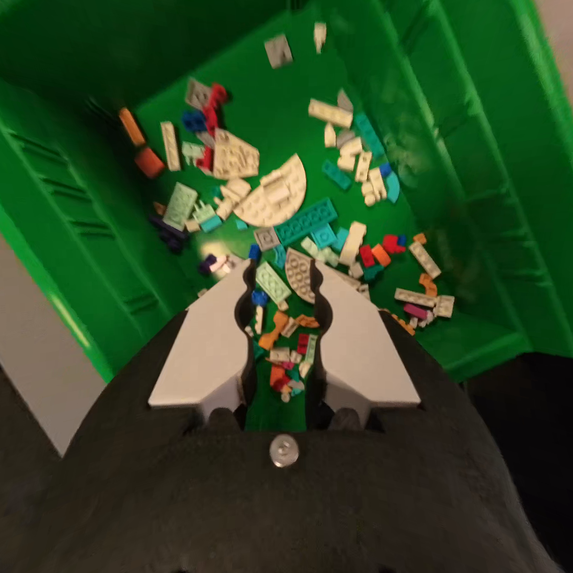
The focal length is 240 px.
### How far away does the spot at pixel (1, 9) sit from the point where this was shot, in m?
0.108 m

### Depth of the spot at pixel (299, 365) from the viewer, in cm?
20.9 cm

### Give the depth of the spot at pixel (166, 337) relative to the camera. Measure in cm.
8.2 cm

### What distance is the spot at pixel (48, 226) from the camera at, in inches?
4.4 in

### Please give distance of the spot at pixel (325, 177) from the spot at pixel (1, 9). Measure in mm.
181 mm

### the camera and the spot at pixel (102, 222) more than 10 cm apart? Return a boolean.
True

